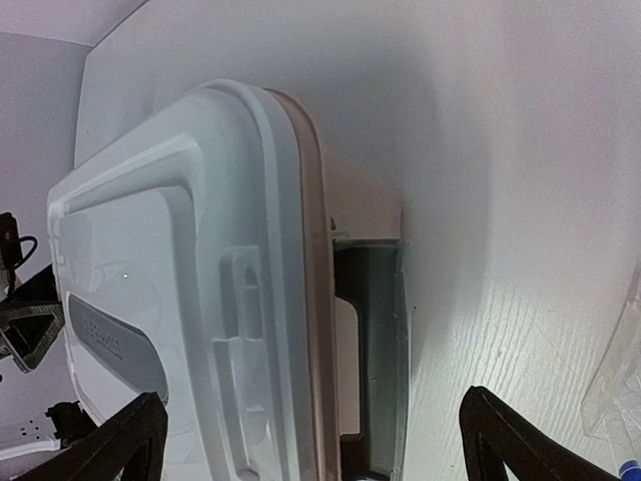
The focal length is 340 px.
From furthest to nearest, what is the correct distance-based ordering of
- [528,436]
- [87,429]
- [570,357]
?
[87,429] → [570,357] → [528,436]

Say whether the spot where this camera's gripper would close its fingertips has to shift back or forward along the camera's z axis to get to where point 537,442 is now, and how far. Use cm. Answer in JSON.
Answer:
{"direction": "back", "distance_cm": 3.4}

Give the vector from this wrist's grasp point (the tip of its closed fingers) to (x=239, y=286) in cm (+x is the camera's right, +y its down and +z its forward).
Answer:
(-2.1, -3.9, 0.4)

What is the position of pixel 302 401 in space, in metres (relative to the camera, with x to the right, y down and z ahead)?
(-0.003, 0.049, 0.098)

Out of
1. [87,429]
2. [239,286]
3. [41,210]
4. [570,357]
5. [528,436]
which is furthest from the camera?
[41,210]

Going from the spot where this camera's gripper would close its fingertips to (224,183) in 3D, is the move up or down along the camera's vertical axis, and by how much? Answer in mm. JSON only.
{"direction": "up", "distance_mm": 69}

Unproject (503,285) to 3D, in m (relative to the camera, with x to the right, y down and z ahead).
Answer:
(0.119, 0.027, 0.192)

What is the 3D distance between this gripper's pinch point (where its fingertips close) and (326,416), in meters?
0.011

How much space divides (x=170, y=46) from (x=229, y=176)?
402 mm

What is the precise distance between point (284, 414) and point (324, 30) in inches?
10.75

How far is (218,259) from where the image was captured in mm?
99

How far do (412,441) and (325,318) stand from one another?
204 millimetres

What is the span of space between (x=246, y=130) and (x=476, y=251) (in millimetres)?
166

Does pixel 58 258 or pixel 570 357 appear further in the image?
pixel 58 258

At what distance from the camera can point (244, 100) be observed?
0.322ft

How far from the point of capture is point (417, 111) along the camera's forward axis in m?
0.214

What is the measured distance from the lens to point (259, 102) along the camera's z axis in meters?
0.097

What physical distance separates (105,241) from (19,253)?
224 mm

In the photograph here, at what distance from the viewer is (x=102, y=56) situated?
1.726 ft

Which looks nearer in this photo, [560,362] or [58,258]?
[560,362]

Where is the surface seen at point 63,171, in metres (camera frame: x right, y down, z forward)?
(-0.555, -0.154, 0.617)

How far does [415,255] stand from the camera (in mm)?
225

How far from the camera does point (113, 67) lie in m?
0.487

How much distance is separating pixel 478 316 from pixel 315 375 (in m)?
0.148

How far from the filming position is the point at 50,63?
538 millimetres

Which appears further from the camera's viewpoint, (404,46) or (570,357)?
(404,46)

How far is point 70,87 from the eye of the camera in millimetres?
594
